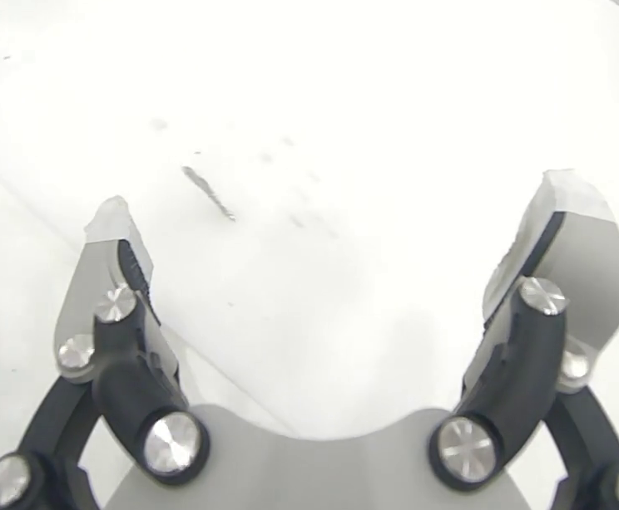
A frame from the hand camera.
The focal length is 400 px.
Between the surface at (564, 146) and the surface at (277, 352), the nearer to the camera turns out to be the surface at (277, 352).
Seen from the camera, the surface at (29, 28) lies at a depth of 23 cm.
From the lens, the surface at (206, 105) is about 23 cm away.
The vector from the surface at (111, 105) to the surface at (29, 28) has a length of 9 cm.
